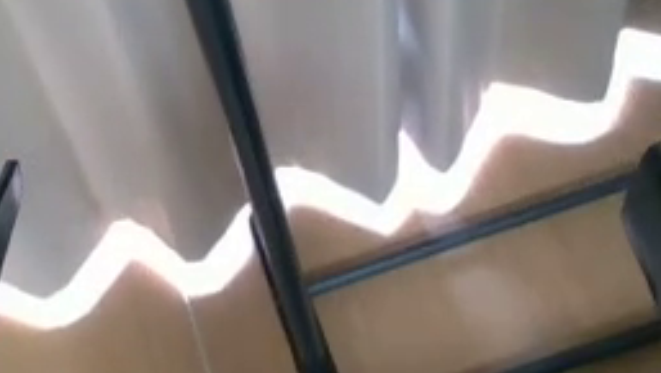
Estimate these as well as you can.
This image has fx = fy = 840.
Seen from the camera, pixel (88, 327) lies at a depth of 88.0 cm.
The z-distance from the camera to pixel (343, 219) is 91.8 cm.
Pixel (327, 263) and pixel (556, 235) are 23.9 cm apart.
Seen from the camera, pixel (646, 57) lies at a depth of 95.8 cm.
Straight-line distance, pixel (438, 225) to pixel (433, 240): 2.1 cm.
